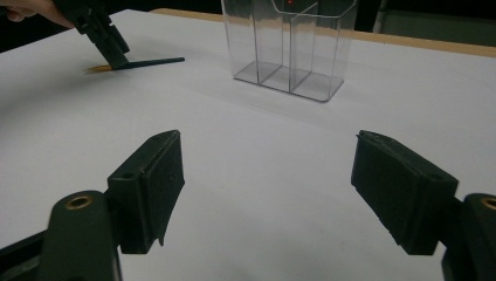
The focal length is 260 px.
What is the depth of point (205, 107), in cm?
28.3
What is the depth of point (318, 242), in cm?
15.9
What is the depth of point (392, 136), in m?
0.223
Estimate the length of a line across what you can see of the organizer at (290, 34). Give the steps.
Actual size ≈ 12.9 cm
Edges: (229, 50), (348, 50)
Size in pixels = 348 − 229 = 119 px
